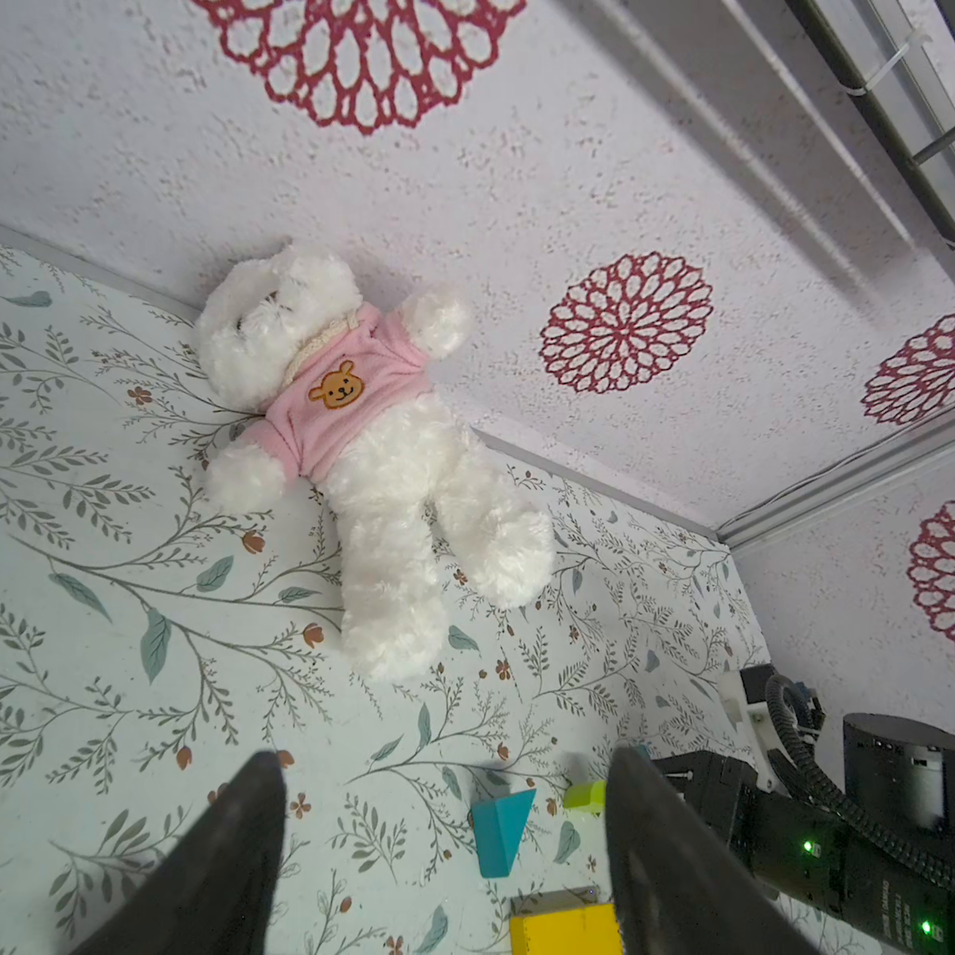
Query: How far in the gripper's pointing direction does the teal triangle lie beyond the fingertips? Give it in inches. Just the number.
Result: 6.1
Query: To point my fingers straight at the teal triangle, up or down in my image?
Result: down
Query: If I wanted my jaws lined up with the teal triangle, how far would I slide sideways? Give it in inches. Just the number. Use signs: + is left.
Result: -1.2
